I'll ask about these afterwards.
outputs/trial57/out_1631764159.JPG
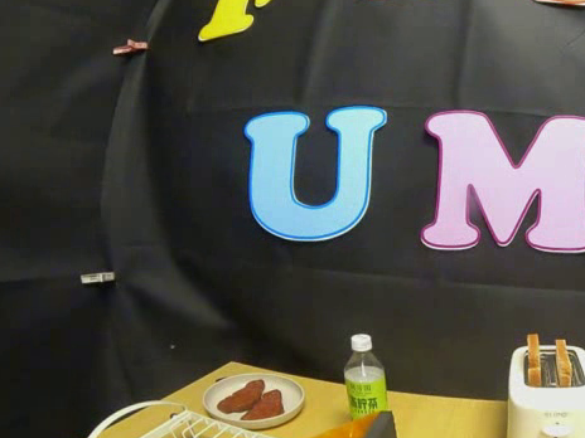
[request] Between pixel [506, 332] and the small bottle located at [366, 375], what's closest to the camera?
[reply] The small bottle located at [366, 375].
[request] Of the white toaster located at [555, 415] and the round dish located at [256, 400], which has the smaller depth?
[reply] The white toaster.
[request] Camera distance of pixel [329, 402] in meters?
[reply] 0.710 m.
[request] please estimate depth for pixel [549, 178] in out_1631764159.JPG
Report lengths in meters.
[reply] 0.631 m.
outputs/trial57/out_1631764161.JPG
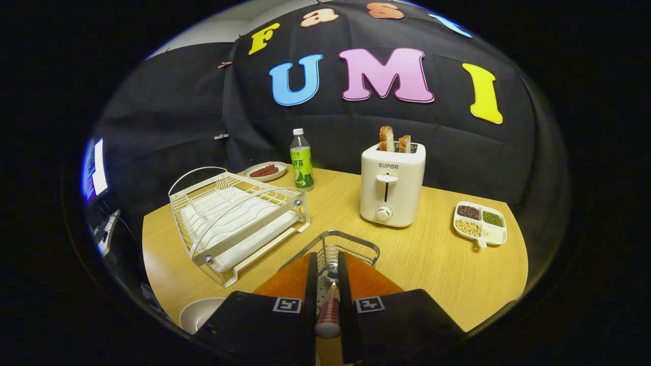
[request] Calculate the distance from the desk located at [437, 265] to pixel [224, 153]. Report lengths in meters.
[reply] 1.234 m.
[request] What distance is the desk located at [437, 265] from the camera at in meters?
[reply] 0.211 m.
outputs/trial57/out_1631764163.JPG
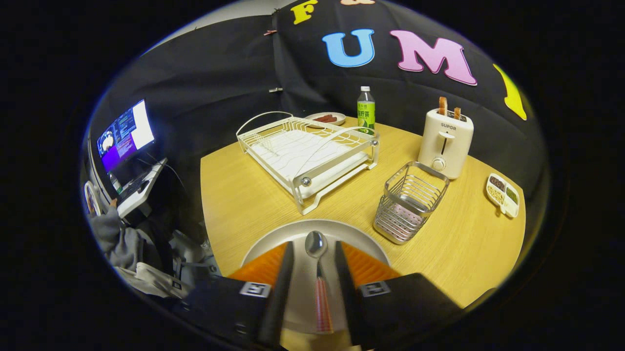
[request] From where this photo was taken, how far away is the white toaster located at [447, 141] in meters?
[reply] 0.255 m.
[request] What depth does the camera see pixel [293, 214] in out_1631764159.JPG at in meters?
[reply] 0.861 m.
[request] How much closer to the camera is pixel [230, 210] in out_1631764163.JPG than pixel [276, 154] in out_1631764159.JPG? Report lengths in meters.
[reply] 0.555 m.
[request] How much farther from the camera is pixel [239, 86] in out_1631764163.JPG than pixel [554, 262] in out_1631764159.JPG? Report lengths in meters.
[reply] 0.136 m.
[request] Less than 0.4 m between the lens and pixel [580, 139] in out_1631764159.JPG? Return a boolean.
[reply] False
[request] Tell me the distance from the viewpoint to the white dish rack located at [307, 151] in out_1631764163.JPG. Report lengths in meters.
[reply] 0.476 m.
